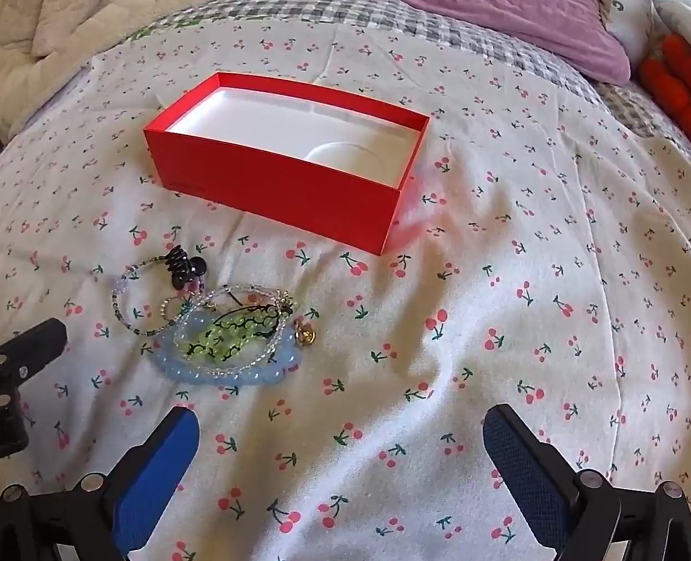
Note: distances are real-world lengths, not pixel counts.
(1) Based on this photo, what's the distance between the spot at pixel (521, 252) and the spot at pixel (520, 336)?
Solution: around 58 millimetres
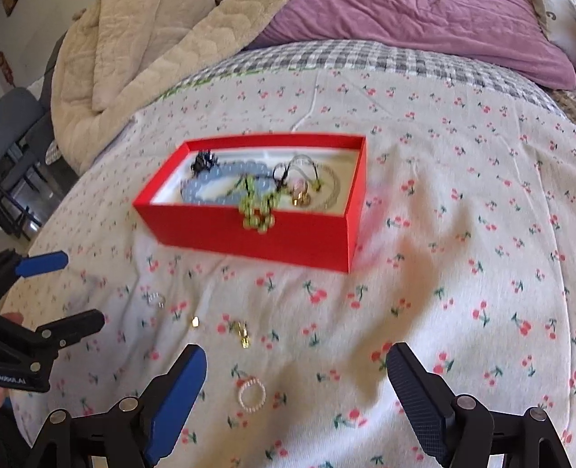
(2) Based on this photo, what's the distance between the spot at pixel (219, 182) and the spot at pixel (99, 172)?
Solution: around 375 millimetres
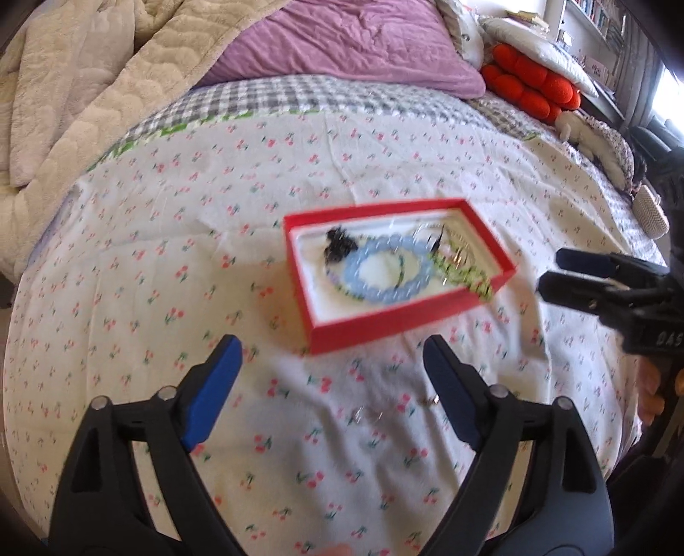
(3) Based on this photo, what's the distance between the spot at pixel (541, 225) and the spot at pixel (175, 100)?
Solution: around 662 millimetres
